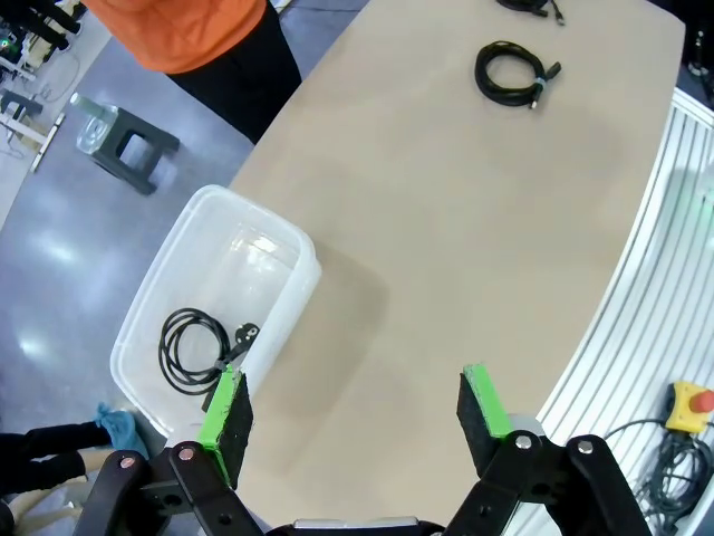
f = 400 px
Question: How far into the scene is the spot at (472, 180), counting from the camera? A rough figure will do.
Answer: 0.56 m

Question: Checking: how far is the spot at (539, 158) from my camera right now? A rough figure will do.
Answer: 0.54 m

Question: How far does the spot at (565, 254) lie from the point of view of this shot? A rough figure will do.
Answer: 0.51 m

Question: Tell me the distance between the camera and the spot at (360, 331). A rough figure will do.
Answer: 0.56 m

